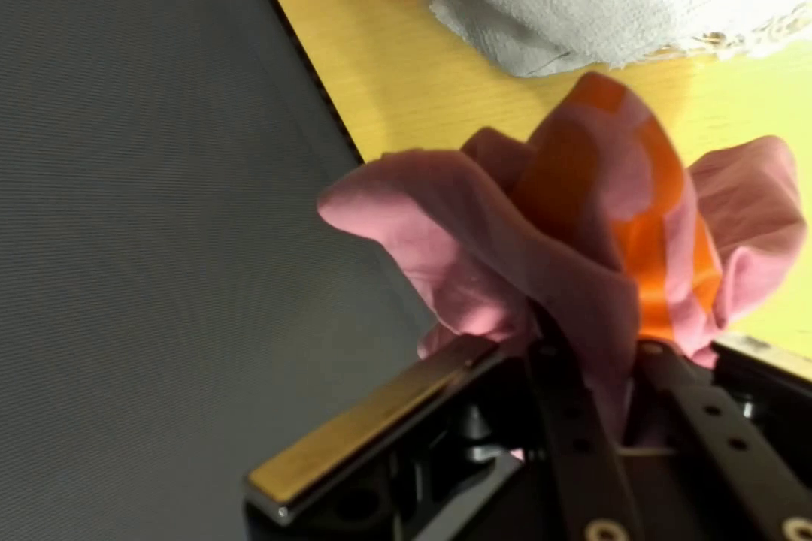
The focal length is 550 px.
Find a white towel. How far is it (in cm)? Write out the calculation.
Position in the image: (541, 36)
Edge pixels: (462, 38), (793, 38)
Span in the image = 793 - 462 = 331 px
Physical span ≈ 21.8 cm
Depth = focal length * physical span / span in the image = 550 * 21.8 / 331 = 36.2 cm
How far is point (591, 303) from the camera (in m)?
0.127
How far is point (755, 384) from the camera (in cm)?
11.6
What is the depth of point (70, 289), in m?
0.316
